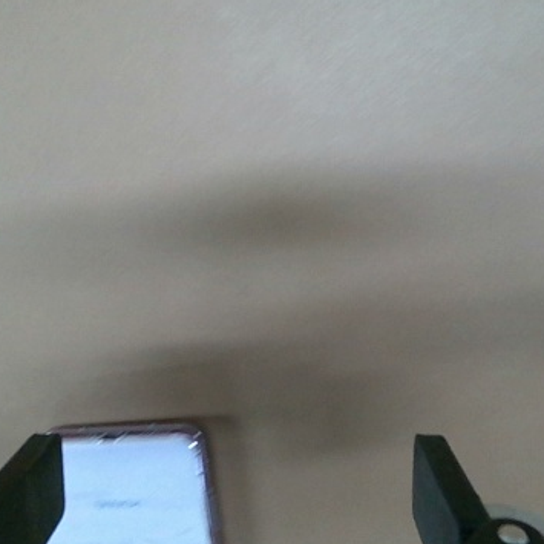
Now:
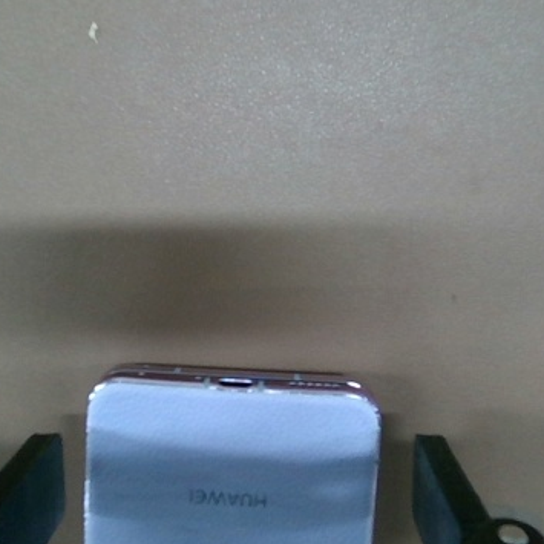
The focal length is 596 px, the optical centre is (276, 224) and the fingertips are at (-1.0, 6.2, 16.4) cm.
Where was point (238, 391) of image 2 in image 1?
[110, 441]
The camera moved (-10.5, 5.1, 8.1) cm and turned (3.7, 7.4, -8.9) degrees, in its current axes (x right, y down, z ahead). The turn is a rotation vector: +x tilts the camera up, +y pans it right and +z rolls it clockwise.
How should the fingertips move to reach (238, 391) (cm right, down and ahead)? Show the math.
In image 1: (110, 441)
Lens distortion: small
With the camera's turn undone = (110, 441) rotated by (-3.7, -7.4, 8.9) degrees = (-20, 461)
Shift in x = -20 − 238 = -258 px
Pixels from centre = -20 − 276 = -296 px
Depth = (focal length × move right − pixels from centre × move ahead) / shift = (596 × (-10.5) − (-296) × 8.1) / (-258) = (-6258 − (-2397.6)) / (-258) = -3860.4 / (-258) = 15.0 cm
Right of the camera = (x − centre x) × depth / focal length = (238 − 276) × 15.0 / 596 = -1.0 cm
Down from the camera = (y − centre y) × depth / focal length = (391 − 224) × 15.0 / 596 = 4.2 cm
Offset = (right, down, depth) − fingertips = (-1.0, 4.2, 15.0) − (-1.0, 6.2, 16.4) = (0.0, -2.0, -1.4) cm
Between the fingers? no
